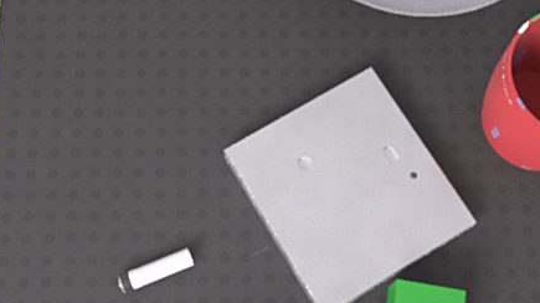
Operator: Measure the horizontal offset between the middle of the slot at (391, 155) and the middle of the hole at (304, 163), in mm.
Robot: around 54 millimetres
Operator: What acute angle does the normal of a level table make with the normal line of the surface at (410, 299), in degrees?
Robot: around 0°
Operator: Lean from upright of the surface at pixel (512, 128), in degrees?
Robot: around 2°
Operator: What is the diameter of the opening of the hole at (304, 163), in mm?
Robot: around 9 millimetres
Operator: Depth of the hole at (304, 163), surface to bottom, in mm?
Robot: around 4 millimetres
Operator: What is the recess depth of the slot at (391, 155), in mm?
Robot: around 4 millimetres
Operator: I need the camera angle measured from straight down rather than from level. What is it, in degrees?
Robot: around 16°
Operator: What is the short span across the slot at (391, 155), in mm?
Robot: around 7 millimetres
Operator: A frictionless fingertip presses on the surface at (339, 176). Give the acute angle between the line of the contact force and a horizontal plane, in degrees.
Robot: around 90°
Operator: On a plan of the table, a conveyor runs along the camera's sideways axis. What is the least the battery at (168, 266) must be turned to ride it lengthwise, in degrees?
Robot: around 23°
